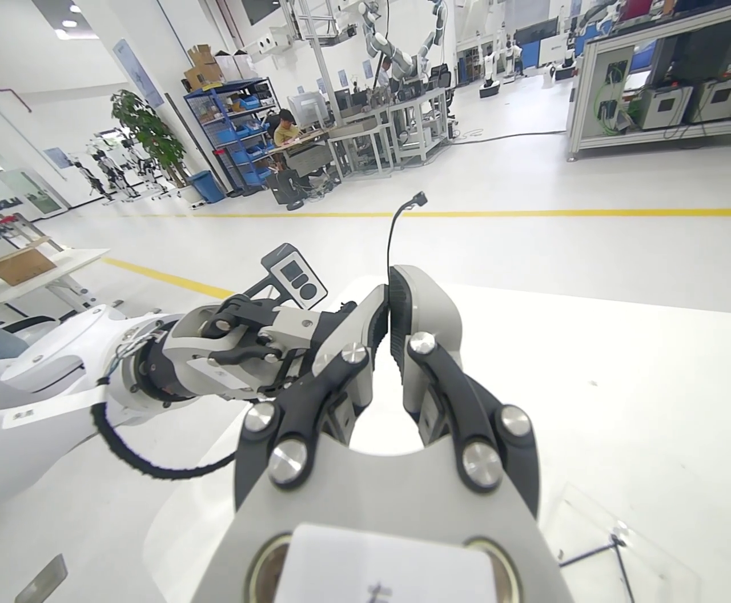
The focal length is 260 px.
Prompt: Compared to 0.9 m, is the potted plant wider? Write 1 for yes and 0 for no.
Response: 0

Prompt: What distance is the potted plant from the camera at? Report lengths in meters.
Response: 3.98 m

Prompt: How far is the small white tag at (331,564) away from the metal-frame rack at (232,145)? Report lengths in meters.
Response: 5.73 m

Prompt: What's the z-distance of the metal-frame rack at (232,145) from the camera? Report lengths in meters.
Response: 4.46 m

